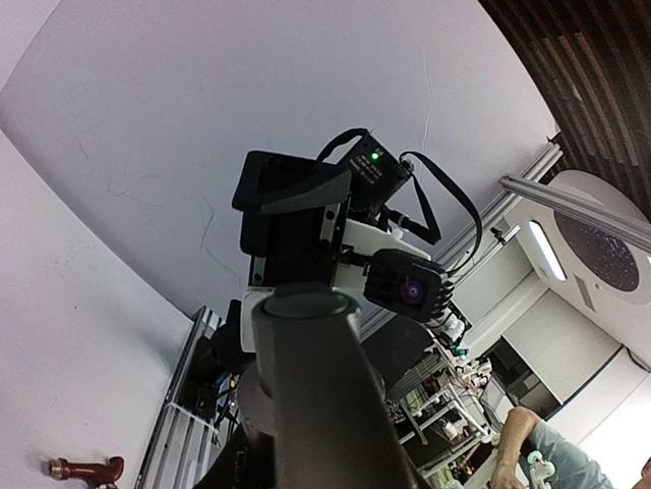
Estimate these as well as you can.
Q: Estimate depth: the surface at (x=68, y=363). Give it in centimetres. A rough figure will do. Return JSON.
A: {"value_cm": 40}
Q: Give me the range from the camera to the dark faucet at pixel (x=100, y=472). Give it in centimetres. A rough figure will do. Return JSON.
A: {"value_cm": 30}
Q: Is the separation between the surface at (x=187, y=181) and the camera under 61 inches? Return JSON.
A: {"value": true}
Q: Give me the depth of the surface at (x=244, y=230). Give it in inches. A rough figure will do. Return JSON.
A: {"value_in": 9}
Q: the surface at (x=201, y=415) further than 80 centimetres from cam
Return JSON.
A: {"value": false}
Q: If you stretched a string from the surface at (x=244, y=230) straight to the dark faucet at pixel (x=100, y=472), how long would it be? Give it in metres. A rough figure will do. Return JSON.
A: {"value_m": 0.37}
